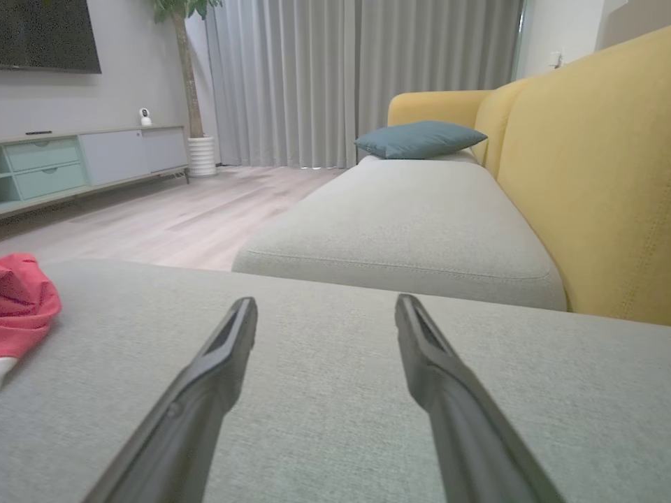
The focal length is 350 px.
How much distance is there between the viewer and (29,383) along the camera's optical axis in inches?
8.97

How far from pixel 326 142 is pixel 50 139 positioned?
2.427 m

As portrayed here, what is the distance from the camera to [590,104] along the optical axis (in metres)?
0.583

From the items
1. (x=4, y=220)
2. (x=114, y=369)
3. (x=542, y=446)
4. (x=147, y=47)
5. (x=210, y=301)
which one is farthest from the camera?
(x=147, y=47)

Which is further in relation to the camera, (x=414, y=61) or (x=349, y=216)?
(x=414, y=61)

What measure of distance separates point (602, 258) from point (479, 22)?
3.370 m

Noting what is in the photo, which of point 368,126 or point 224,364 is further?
point 368,126

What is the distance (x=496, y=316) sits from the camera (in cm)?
32.4

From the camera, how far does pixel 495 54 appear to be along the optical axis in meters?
3.115

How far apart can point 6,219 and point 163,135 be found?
1.218 meters

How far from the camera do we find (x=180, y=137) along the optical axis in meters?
2.943

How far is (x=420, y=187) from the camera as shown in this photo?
91.1 cm

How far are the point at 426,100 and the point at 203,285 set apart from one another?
2623 mm

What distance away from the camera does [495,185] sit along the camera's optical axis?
104.0 centimetres

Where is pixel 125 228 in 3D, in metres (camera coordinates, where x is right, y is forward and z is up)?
(-1.154, 1.853, 0.126)

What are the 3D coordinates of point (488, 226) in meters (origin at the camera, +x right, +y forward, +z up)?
(0.278, 0.645, 0.044)

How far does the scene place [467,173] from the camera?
1167mm

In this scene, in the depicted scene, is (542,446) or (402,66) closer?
(542,446)

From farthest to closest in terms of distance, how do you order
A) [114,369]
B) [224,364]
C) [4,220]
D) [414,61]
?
[414,61] > [4,220] > [114,369] > [224,364]

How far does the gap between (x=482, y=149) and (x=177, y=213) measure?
1.767 metres

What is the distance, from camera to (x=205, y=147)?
10.876 feet

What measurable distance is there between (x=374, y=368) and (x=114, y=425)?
171mm

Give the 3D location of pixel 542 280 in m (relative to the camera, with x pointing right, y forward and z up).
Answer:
(0.302, 0.511, -0.043)
